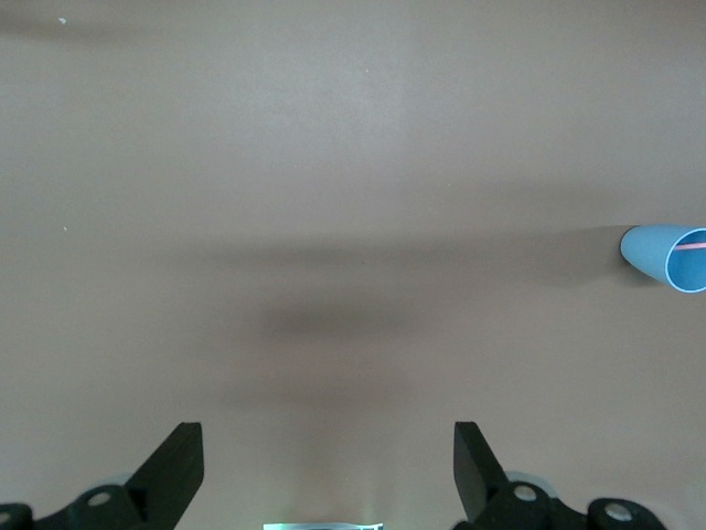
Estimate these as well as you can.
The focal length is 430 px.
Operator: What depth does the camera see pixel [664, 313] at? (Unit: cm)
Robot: Looks like 61.5 cm.
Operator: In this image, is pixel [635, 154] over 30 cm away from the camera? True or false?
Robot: True
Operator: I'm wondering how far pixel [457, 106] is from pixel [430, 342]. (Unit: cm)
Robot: Close to 32.2 cm.
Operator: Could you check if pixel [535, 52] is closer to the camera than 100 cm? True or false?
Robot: True
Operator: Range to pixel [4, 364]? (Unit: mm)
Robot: I'd say 604 mm.
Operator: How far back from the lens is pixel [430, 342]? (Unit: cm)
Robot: Maybe 61.6 cm.
